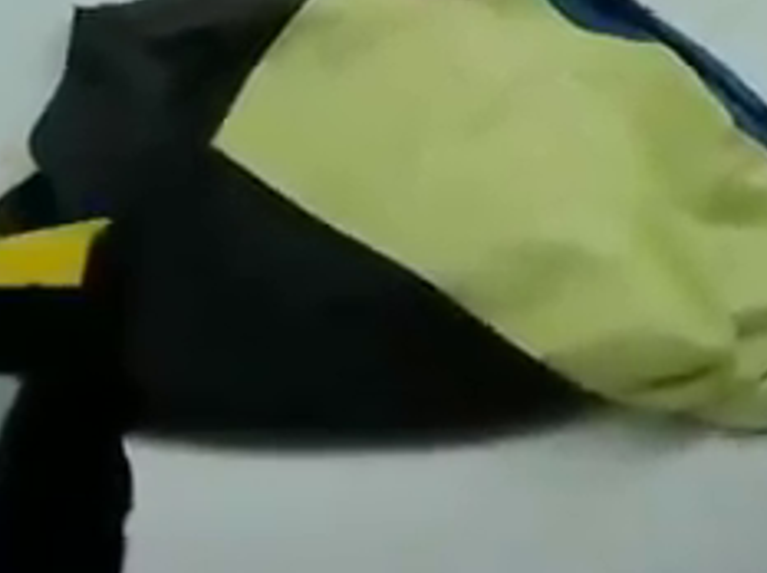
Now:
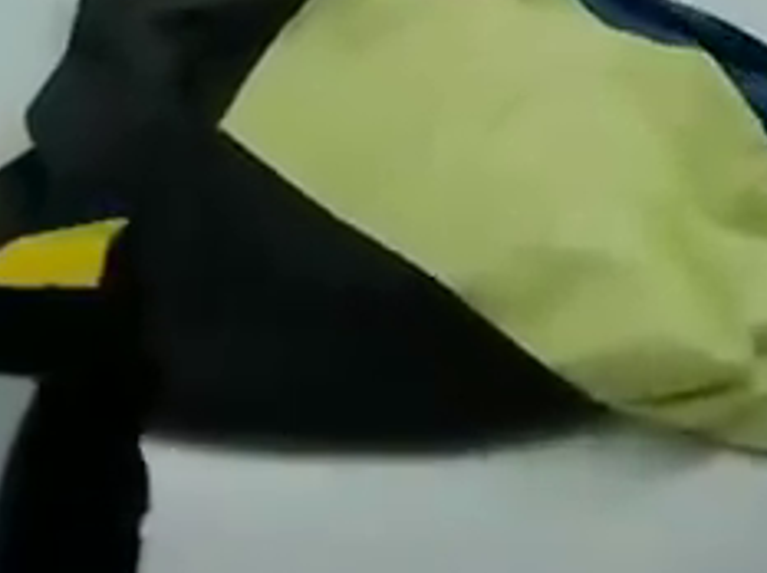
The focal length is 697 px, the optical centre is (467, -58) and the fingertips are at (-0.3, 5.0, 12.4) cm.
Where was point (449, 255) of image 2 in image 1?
[437, 256]
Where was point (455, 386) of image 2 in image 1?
[444, 380]
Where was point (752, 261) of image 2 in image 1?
[731, 251]
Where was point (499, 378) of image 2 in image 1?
[487, 371]
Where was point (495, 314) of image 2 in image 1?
[483, 310]
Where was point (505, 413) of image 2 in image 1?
[493, 404]
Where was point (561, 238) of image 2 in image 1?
[543, 236]
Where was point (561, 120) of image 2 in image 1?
[540, 124]
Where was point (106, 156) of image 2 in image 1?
[108, 177]
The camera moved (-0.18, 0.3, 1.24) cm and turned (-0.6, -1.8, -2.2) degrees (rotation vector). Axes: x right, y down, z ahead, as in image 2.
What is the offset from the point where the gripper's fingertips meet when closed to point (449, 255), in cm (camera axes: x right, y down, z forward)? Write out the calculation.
Match in image 1: (437, 256)
Lens distortion: too large to triangulate
Depth by eye ≈ 20.8 cm
Right of the camera ≈ -0.6 cm
Down from the camera ≈ 10.1 cm
Offset = (right, down, depth) - fingertips = (-0.6, 10.1, 20.8) - (-0.3, 5.0, 12.4) = (-0.3, 5.1, 8.4) cm
Between the fingers? no
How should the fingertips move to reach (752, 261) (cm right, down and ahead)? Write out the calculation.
Match in image 1: (731, 251)
Lens distortion: too large to triangulate
Depth by eye ≈ 24.4 cm
Right of the camera ≈ 11.6 cm
Down from the camera ≈ 12.9 cm
Offset = (right, down, depth) - fingertips = (11.6, 12.9, 24.4) - (-0.3, 5.0, 12.4) = (11.9, 7.9, 12.0) cm
Between the fingers? no
